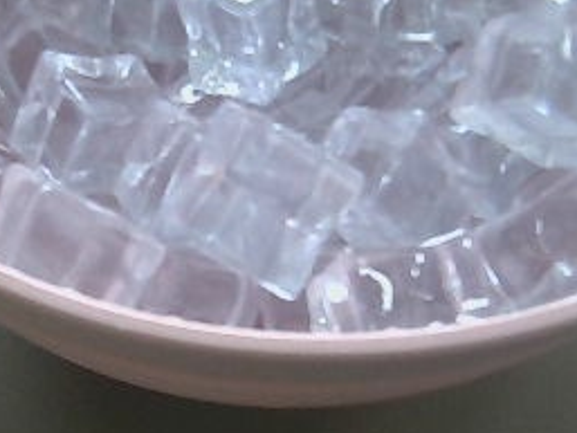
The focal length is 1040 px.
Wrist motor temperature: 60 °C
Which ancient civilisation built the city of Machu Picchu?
Machu Picchu was built by the Inca in the fifteenth century.
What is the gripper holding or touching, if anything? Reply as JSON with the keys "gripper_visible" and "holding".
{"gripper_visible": false, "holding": null}
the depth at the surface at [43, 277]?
16.3 cm
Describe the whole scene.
A pale pink, rounded container is filled with clear, shiny cubes that look like ice. The cubes are piled loosely on one another, with bright highlights on their edges. The container's curved rim runs across the lower part of the photo, above a dark grey-green surface.
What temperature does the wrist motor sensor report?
60 °C
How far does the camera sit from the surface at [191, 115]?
20.0 cm
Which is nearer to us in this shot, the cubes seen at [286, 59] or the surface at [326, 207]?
the surface at [326, 207]
